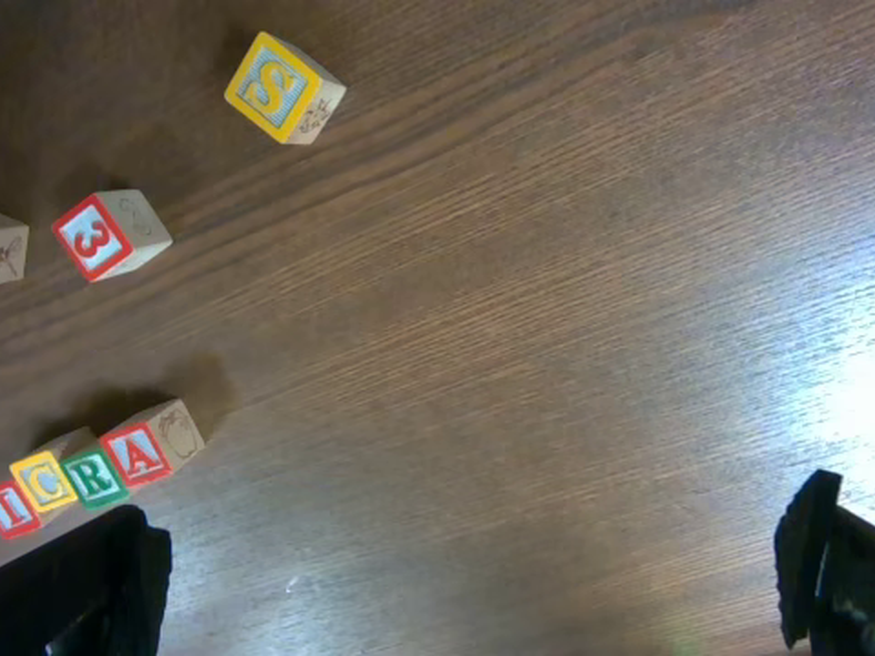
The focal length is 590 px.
If you rotated the image a full 360 degrees, which side of the cube located at 112,234 would the block located at 283,92 be on, left or right?
right
If the items were listed from top to bottom as they appear in the image, would the cube located at 112,234 come before the block located at 283,92?
no
Between the claim that the cube located at 112,234 is further left than the block located at 283,92 and the claim that the block located at 283,92 is further left than the cube located at 112,234, which is mistaken, the second claim or the first claim?
the second claim
In a y-up frame laid over the photo, is the y component of the offset vector from the cube located at 112,234 toward the block located at 283,92 positive or negative?
positive
